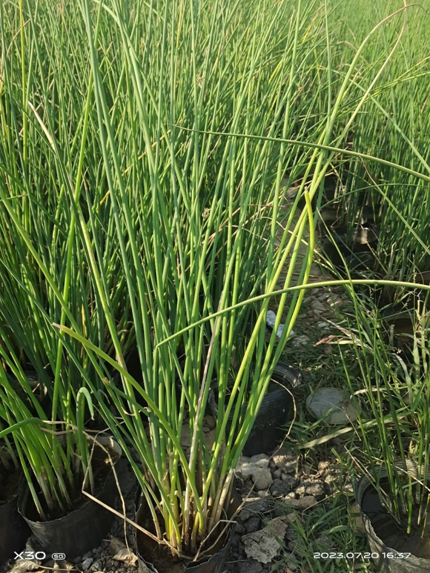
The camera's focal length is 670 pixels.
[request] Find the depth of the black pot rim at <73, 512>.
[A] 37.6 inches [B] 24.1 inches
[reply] A
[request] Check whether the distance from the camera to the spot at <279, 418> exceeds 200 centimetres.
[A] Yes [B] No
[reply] B
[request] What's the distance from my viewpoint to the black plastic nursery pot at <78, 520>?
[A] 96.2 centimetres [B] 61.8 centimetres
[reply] A
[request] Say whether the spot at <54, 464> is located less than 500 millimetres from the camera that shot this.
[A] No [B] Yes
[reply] A
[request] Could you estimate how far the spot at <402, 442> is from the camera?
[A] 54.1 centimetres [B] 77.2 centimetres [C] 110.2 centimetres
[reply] C
